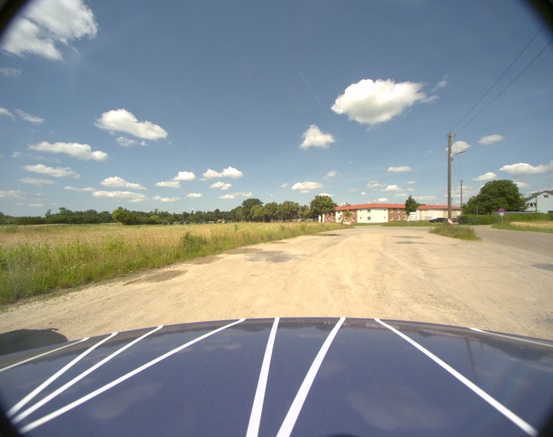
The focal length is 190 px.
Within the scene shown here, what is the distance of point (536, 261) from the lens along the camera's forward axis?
22.1 feet

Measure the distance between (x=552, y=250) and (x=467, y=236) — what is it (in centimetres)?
480

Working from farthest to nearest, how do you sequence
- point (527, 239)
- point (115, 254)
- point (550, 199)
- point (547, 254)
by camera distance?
point (550, 199) → point (527, 239) → point (547, 254) → point (115, 254)

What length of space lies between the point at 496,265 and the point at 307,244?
28.8ft

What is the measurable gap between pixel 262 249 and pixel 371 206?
6711 cm

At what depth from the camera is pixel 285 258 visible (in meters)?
8.83

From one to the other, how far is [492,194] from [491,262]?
9954 cm

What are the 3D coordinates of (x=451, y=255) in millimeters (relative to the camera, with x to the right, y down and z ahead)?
(7419, 1489, 8263)

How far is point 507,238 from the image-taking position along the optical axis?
12530 mm

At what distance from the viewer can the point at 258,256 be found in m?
9.40

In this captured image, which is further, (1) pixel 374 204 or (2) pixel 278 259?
(1) pixel 374 204

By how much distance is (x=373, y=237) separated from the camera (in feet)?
55.4

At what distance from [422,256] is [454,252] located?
211 centimetres

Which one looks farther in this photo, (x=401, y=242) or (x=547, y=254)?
(x=401, y=242)

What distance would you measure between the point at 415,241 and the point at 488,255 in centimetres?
479

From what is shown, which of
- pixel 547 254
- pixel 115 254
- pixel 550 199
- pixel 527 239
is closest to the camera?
pixel 115 254

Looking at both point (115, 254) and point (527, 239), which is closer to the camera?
point (115, 254)

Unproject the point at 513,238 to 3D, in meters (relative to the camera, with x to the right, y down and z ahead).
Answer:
(14.99, 1.13, 12.32)

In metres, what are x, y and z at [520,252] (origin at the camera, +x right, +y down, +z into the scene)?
(10.42, 1.35, 8.33)

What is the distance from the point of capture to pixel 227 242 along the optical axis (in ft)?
39.7

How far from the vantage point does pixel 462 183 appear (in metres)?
39.9

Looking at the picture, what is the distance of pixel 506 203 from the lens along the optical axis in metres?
70.0

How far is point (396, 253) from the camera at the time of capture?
30.3 feet
